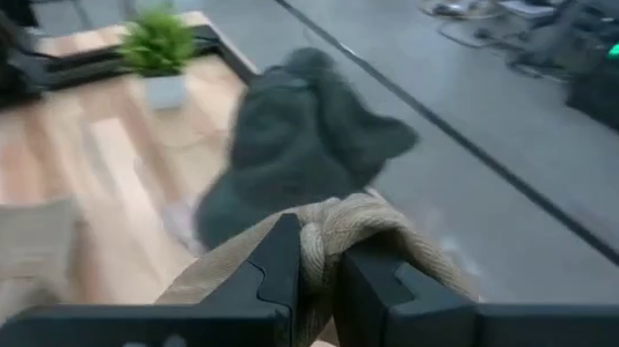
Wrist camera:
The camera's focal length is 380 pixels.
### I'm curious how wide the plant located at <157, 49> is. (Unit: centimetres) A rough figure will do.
Approximately 9 centimetres.

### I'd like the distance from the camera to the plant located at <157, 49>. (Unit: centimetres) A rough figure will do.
About 53 centimetres.

